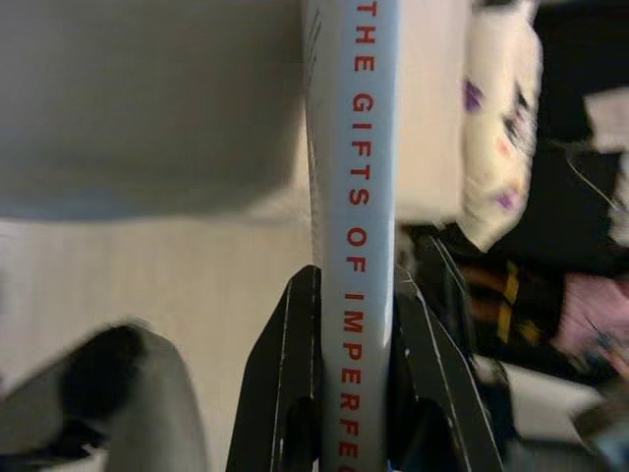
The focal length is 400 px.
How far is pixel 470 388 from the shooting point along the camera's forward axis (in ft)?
0.209

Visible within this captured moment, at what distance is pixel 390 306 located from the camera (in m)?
0.069

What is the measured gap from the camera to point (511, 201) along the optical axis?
1071 millimetres

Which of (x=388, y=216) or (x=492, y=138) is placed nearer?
(x=388, y=216)

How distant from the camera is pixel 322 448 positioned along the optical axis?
0.226 feet

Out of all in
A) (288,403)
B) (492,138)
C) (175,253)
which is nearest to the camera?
(288,403)

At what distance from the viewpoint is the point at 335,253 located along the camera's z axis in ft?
0.222

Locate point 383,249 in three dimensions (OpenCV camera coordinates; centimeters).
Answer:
(1.1, 0.2, 6.7)

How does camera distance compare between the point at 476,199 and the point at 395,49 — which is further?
the point at 476,199

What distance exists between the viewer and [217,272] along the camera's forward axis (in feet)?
2.688

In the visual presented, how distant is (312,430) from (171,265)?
710 millimetres

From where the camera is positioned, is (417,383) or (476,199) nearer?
(417,383)

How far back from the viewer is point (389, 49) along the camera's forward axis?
0.065 m

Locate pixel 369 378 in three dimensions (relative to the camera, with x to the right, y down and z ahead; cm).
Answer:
(0.9, 2.5, 6.9)

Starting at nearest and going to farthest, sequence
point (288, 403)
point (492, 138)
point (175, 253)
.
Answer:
point (288, 403), point (175, 253), point (492, 138)

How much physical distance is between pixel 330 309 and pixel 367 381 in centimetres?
1.4

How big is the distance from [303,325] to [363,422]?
0.77 inches

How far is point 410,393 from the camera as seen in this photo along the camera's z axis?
6.3 cm

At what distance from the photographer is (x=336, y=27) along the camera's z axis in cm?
6.4

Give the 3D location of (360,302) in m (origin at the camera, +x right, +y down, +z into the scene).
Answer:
(0.008, 0.011, 0.067)

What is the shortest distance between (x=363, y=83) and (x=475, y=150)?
3.168ft

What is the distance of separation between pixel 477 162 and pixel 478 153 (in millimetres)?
31

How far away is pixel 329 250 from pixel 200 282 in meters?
0.759
